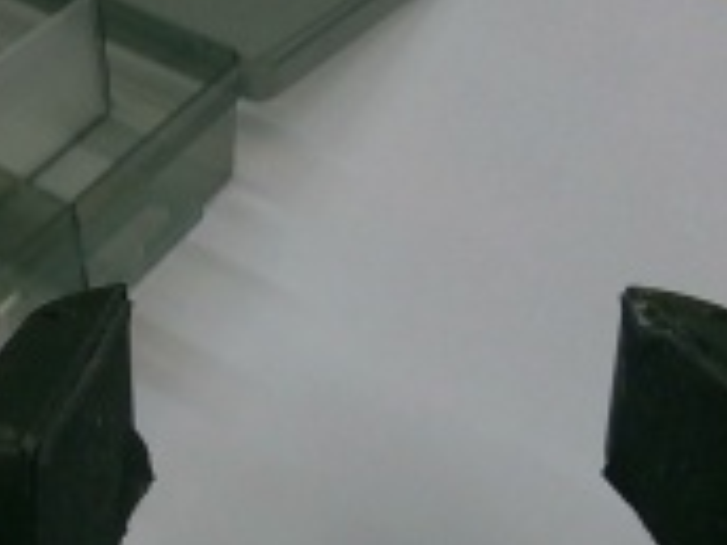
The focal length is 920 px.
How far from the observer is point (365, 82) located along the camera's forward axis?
0.962 ft

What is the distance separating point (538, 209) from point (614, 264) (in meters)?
0.026

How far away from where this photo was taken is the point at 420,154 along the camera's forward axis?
27.4 cm

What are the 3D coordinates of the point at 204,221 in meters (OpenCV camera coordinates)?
(-0.044, -0.014, 0.248)

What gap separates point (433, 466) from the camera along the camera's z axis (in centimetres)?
20.7

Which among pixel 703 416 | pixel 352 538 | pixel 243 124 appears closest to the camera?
pixel 703 416

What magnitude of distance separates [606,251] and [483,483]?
0.270 ft

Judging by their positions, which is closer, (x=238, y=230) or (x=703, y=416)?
(x=703, y=416)

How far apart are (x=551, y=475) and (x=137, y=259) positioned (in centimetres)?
10.8

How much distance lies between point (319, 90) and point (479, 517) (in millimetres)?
147

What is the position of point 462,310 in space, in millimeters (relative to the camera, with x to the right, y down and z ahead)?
(25, 10, 237)

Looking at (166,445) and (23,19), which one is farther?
(23,19)

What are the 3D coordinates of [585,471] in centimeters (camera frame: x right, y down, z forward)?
(4.9, 4.5, 21.0)

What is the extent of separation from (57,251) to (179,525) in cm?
6.4

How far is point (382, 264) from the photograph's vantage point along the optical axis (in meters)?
0.245

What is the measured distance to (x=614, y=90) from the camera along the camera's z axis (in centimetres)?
30.1

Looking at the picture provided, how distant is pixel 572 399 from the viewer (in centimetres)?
22.3

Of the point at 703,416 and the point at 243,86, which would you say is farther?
the point at 243,86

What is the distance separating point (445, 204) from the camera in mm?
261

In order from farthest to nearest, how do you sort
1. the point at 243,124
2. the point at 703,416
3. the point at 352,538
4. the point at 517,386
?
the point at 243,124
the point at 517,386
the point at 352,538
the point at 703,416

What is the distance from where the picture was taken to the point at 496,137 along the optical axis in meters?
0.281

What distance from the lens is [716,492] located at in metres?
0.084
